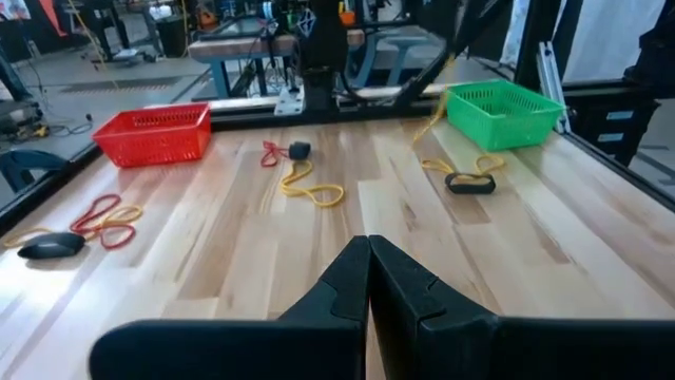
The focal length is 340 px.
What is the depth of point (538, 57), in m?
0.553
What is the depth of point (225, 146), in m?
0.554
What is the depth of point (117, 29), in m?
5.157
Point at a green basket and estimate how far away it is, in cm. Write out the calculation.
Position in the image: (502, 125)
Edge pixels: (447, 115), (560, 115)
Size in the image = 560 - 447 = 113 px
Actual size ≈ 15.9 cm
Depth = focal length * actual size / size in the image = 340 * 15.9 / 113 = 47.8 cm
